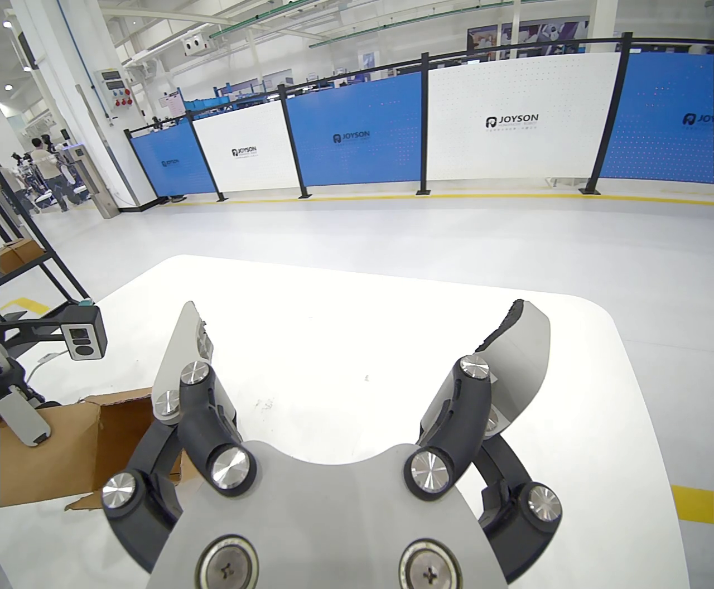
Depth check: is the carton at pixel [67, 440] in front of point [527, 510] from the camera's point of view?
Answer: no
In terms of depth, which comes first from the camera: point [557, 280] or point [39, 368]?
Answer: point [39, 368]
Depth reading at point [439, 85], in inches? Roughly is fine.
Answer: 82 inches
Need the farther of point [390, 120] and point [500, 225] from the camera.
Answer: point [390, 120]
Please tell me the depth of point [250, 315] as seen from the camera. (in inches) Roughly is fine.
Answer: 20 inches
